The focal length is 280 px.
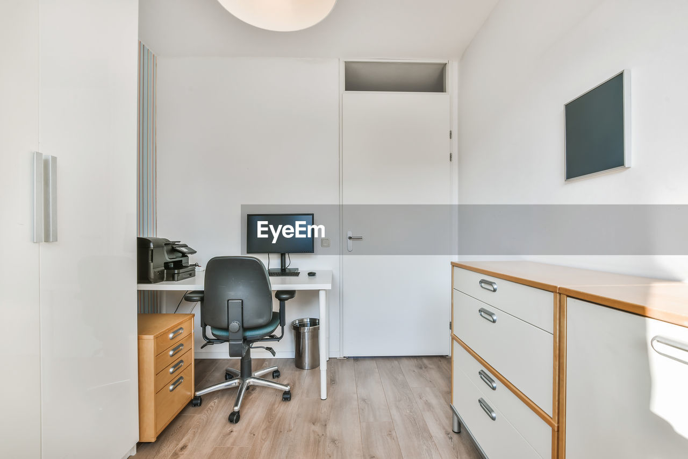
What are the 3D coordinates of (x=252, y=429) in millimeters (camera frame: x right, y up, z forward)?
(-547, -1191, 1677)

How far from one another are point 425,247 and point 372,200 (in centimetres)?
68

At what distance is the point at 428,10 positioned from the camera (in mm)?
2068

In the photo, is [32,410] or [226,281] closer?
[32,410]

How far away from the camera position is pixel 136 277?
58.6 inches

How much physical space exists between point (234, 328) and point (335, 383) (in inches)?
37.3

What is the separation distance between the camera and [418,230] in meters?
2.67

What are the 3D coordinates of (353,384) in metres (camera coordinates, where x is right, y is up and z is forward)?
(0.07, -1.20, 2.18)

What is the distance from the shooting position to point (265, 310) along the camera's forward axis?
1809mm

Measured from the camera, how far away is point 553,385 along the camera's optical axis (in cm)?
89

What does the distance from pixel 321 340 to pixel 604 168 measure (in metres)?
1.82

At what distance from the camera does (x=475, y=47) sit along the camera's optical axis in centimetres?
235

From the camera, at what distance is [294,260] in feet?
8.74

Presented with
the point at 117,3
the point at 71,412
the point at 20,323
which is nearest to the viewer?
the point at 20,323

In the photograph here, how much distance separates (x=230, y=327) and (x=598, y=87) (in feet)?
7.39

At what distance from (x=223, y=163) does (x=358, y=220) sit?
1388 mm

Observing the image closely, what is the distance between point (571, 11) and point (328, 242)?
7.07 ft

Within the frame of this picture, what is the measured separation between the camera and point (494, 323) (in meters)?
1.20

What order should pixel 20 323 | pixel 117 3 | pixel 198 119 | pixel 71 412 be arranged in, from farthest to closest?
pixel 198 119 → pixel 117 3 → pixel 71 412 → pixel 20 323

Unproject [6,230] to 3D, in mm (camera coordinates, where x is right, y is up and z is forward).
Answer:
(-1109, -4, 923)

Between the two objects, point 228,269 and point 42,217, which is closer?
point 42,217

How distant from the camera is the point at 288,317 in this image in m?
2.66
